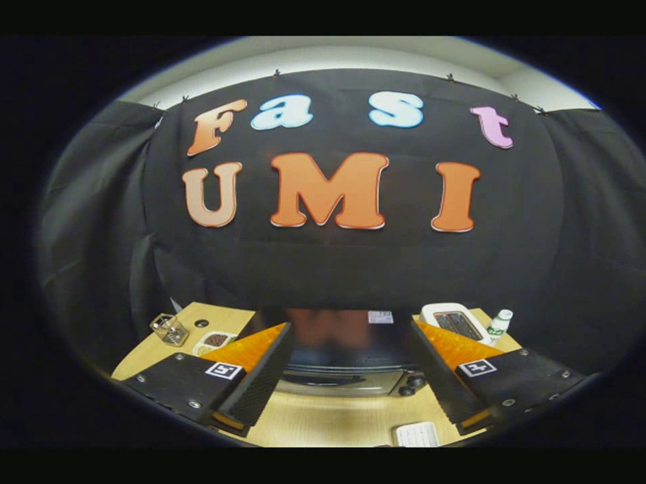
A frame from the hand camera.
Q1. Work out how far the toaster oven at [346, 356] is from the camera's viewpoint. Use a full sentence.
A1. The toaster oven at [346, 356] is at a depth of 32.5 cm.

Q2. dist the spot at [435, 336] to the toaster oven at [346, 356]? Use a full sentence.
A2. The direct distance between the spot at [435, 336] and the toaster oven at [346, 356] works out to 27.1 cm.

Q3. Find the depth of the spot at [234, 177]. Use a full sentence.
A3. Along the camera's viewing axis, the spot at [234, 177] is 69.5 cm out.

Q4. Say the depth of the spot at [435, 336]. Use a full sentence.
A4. The photo places the spot at [435, 336] at a depth of 10.9 cm.

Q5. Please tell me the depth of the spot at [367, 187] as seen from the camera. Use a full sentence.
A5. The camera sees the spot at [367, 187] at a depth of 63.0 cm.

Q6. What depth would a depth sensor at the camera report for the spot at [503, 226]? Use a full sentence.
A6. The estimated depth of the spot at [503, 226] from the camera is 57.9 cm.

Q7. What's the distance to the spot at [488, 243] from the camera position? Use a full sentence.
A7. The camera is separated from the spot at [488, 243] by 60.4 cm.

